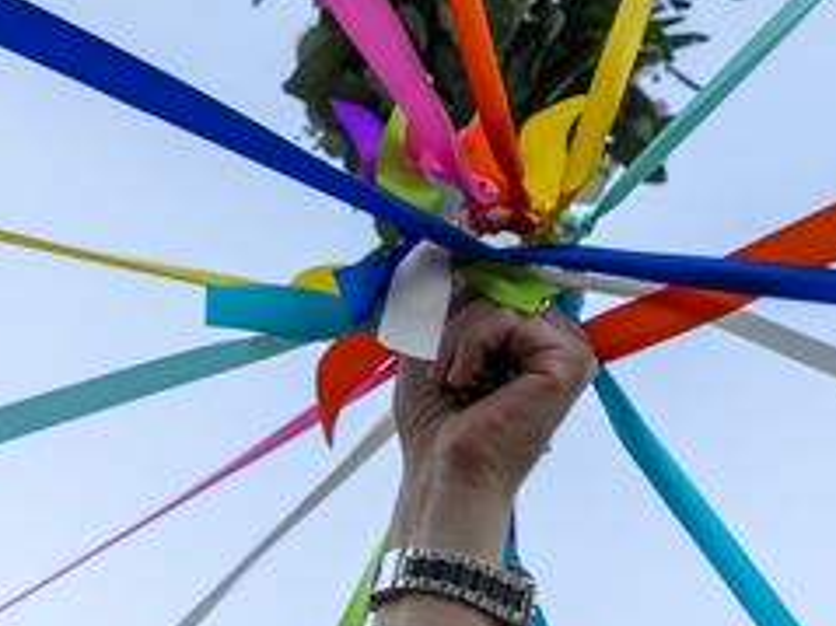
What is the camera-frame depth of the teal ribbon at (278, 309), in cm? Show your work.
Opposite edges: (205, 300), (351, 322)
Actual size across the view: about 14.8 cm
Apparent size = sqrt((351 - 205)^2 + (322 - 300)^2) = 148 px
Focal length: about 2460 px
Depth = focal length * actual size / apparent size = 2460 * 14.8 / 148 = 246.0 cm
